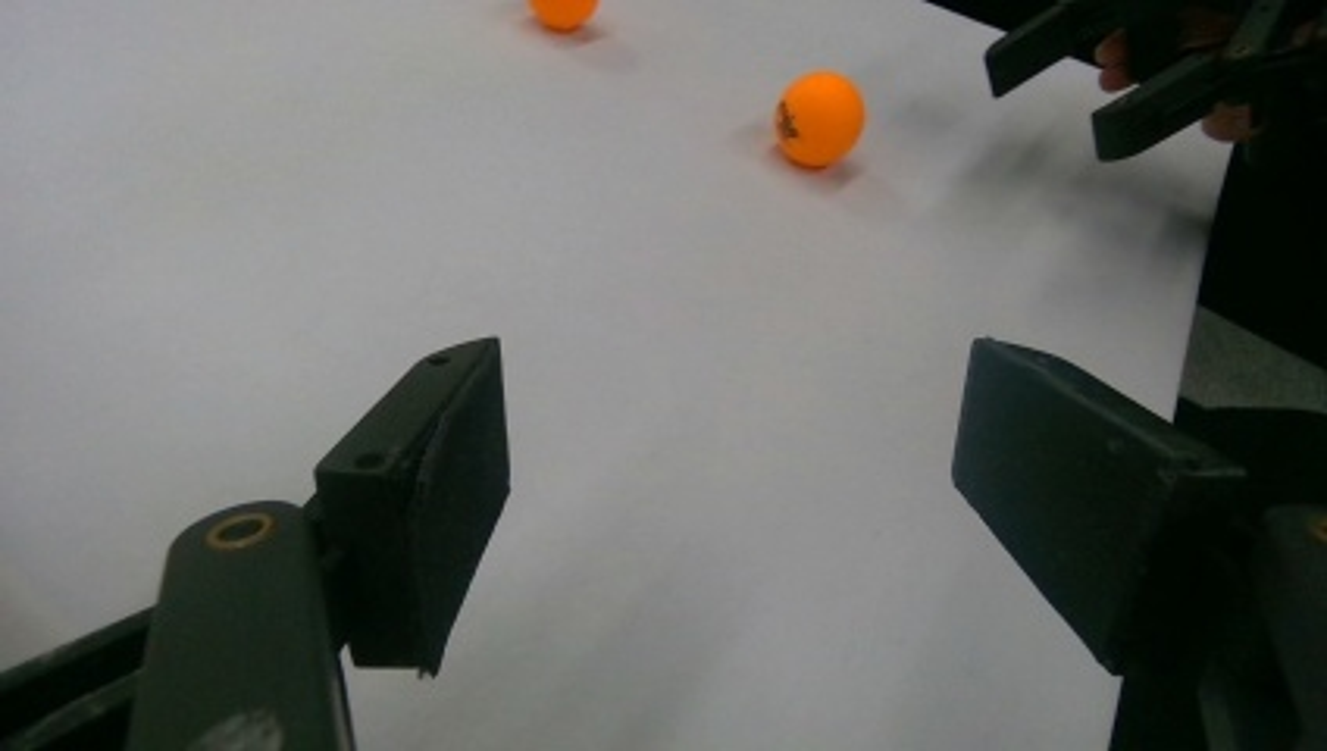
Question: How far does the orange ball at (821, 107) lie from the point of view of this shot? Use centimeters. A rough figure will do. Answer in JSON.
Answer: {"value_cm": 29}

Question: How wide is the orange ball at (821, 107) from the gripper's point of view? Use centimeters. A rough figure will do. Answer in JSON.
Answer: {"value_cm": 4}

